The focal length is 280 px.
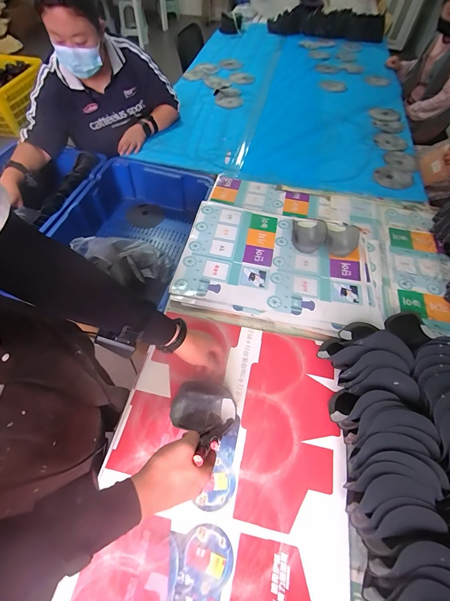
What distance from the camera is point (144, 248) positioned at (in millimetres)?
950

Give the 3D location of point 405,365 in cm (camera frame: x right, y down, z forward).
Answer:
(38.2, 13.7, 59.4)

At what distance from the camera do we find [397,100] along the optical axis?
1.779 meters

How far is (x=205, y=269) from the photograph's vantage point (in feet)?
2.697

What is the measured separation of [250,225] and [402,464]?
727 mm

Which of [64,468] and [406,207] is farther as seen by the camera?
[406,207]

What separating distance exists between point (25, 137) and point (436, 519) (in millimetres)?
1622

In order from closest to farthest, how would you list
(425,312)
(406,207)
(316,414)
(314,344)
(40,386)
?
(40,386), (316,414), (314,344), (425,312), (406,207)

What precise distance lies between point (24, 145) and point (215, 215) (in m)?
0.812

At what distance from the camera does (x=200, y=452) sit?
1.251 ft

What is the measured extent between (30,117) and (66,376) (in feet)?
3.890

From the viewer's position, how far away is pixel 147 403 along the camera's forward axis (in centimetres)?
61.1

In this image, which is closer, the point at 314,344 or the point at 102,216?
the point at 314,344

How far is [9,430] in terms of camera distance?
0.332m

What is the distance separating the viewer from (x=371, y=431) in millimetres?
522

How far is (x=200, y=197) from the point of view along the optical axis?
1.118m

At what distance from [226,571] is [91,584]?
0.724 feet

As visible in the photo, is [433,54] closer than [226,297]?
No

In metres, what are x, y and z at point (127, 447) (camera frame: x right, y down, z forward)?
(-0.196, 0.295, 0.563)

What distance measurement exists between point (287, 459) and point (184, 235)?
879 mm

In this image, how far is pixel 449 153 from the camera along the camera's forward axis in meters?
1.373

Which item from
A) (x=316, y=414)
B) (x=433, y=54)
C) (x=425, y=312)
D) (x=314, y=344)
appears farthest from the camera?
(x=433, y=54)

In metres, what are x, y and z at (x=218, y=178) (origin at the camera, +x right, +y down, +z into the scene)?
(-0.025, -0.467, 1.079)
